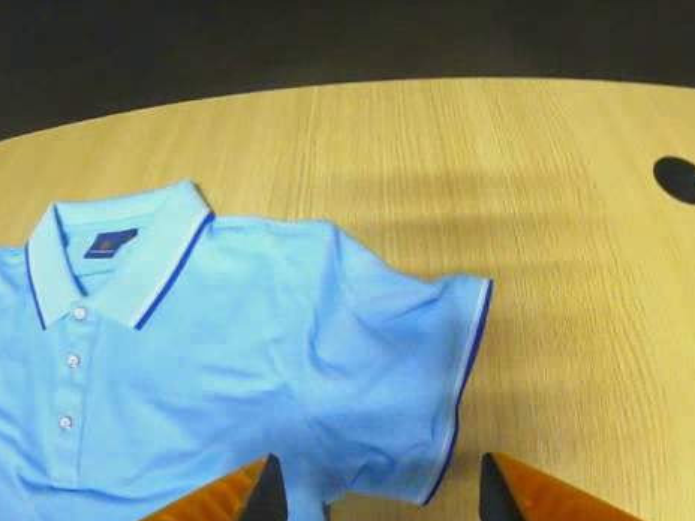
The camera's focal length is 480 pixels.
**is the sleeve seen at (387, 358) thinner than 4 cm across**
No.

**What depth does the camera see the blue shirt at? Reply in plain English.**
Close to 26 cm.

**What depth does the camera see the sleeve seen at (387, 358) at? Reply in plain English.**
Somewhere near 25 cm.

